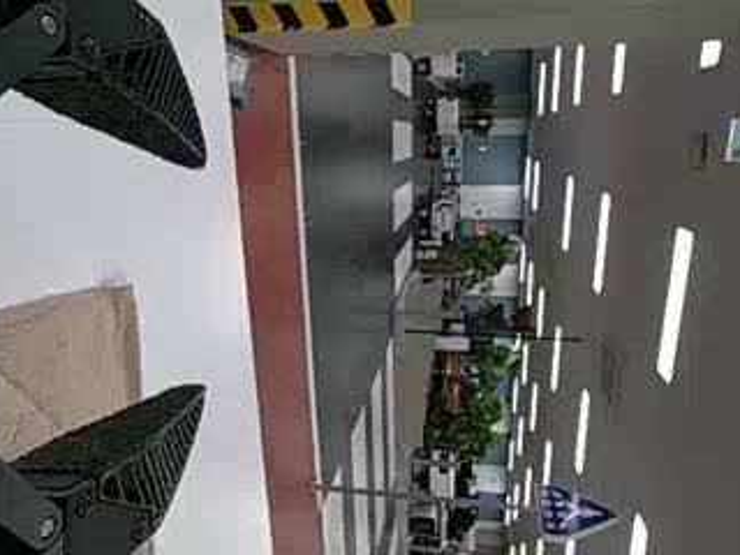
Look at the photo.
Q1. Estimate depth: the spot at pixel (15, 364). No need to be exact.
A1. 0.3 metres

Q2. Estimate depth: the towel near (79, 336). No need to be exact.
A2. 0.3 metres

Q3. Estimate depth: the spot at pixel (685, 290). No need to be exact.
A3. 3.7 metres

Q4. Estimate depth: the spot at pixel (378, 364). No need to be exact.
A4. 6.0 metres

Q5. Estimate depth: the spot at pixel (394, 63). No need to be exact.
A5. 6.6 metres

